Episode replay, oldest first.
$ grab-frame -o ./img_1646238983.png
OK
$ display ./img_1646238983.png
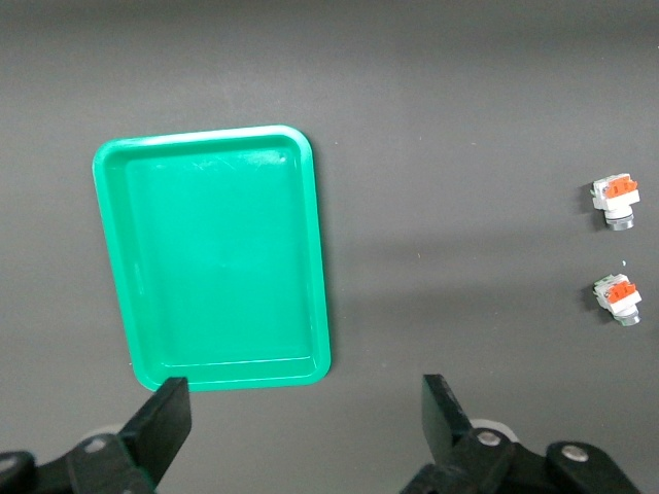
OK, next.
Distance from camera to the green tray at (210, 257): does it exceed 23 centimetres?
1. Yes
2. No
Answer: 1
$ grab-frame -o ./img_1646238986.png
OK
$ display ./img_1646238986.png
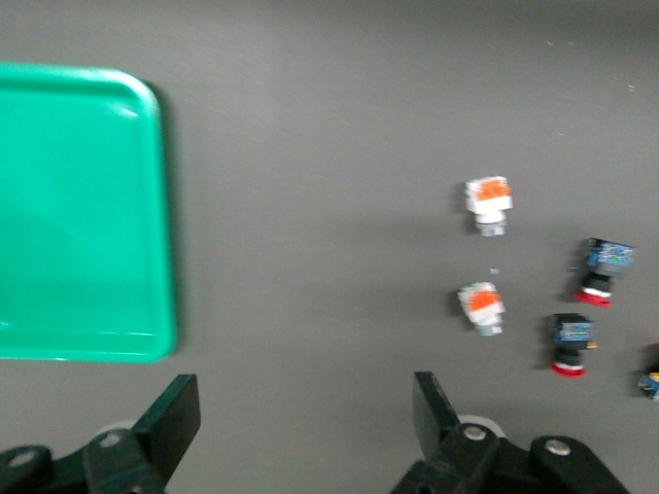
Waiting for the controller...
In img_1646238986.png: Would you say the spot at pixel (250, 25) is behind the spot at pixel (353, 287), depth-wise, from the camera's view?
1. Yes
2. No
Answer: 2
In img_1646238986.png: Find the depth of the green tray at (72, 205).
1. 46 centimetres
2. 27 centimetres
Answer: 1
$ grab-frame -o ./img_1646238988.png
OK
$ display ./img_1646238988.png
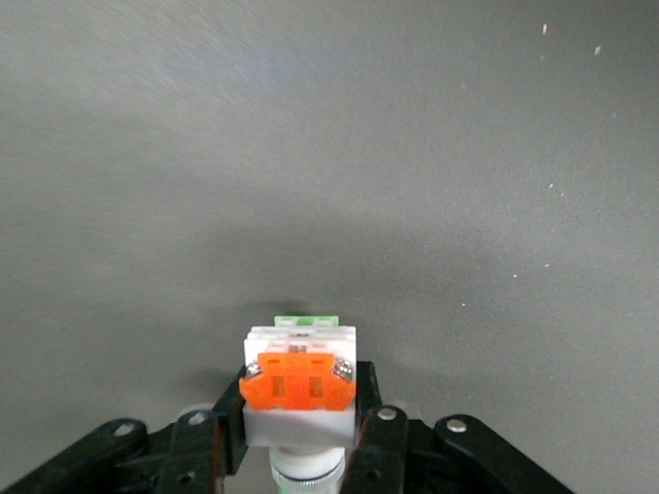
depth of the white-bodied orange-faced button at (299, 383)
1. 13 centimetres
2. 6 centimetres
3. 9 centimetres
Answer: 1
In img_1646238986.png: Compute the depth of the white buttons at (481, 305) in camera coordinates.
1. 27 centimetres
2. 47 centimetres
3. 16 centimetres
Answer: 2
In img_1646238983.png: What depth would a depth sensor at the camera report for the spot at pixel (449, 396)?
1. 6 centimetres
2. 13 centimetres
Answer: 2
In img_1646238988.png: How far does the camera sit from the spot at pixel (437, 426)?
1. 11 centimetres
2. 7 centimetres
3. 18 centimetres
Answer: 1
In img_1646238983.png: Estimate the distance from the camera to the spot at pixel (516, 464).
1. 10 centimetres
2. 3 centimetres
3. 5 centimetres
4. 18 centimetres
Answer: 1
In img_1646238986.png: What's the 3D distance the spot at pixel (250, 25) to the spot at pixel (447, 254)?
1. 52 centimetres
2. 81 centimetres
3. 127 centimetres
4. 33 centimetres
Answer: 4
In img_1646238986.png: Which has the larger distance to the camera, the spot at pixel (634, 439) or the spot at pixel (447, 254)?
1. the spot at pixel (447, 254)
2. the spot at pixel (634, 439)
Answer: 2
